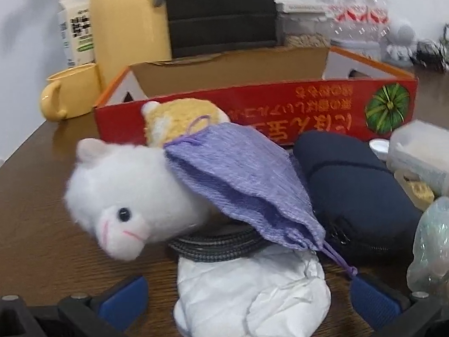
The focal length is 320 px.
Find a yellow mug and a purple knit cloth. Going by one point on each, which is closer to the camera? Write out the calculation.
Yellow mug: pixel (70, 94), depth: about 44.9 cm
Purple knit cloth: pixel (229, 164), depth: about 16.1 cm
Comparison: 16.1 < 44.9
Closer to the camera: purple knit cloth
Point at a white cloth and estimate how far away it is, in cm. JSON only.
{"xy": [255, 308], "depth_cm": 13.5}
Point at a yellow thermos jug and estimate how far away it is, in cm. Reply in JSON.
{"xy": [129, 25], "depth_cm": 43.7}
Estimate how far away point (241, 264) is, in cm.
17.0
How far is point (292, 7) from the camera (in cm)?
54.3
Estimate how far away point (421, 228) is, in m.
0.138
